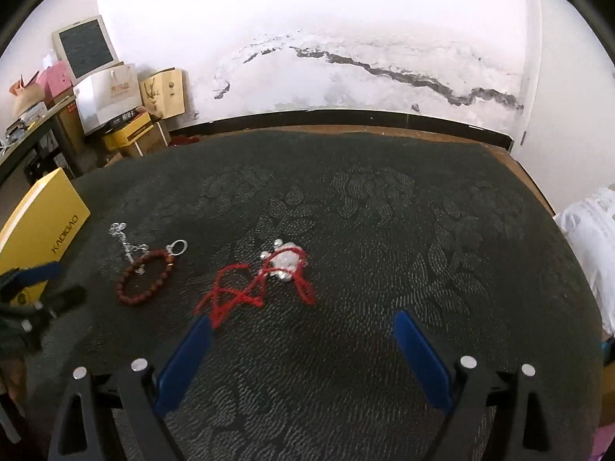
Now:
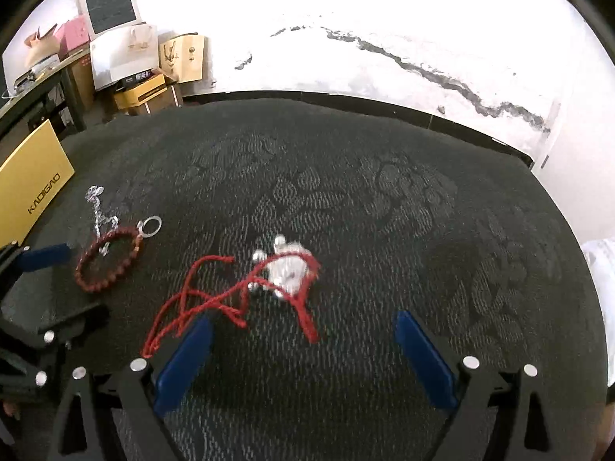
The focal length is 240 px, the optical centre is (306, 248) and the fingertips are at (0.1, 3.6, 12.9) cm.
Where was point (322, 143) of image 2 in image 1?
[302, 166]
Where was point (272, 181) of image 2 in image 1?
[266, 202]
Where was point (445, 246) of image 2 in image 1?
[404, 229]
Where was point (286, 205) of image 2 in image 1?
[279, 218]
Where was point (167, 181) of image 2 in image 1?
[183, 212]
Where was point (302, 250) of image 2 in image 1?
[294, 246]
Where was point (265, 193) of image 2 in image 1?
[263, 211]
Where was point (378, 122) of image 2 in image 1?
[347, 139]
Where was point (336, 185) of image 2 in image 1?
[315, 198]
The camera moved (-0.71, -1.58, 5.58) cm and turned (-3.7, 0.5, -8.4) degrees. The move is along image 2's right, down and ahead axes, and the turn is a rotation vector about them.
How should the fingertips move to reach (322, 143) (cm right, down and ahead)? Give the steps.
In image 1: (302, 166)
Lens distortion: small
Without the rotation = (302, 166) rotated by (3.7, -0.5, 8.4) degrees = (313, 148)
Shift in x = 313 - 322 = -9 px, too small to triangulate
Estimated depth ≈ 21.3 cm
Right of the camera ≈ 1.6 cm
Down from the camera ≈ -10.0 cm
From the fingertips = (right, down, depth) - fingertips = (1.6, -10.0, 21.3) - (0.1, 3.6, 12.9) = (1.5, -13.6, 8.4) cm
Is that point where the fingertips would close? no
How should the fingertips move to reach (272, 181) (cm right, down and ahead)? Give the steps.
In image 1: (266, 202)
Lens distortion: small
Without the rotation = (266, 202) rotated by (3.7, -0.5, 8.4) degrees = (272, 180)
Shift in y = 180 - 181 = -1 px, too small to triangulate
Estimated depth ≈ 17.9 cm
Right of the camera ≈ -2.6 cm
Down from the camera ≈ -5.2 cm
From the fingertips = (right, down, depth) - fingertips = (-2.6, -5.2, 17.9) - (0.1, 3.6, 12.9) = (-2.7, -8.8, 5.0) cm
Is that point where the fingertips would close? no
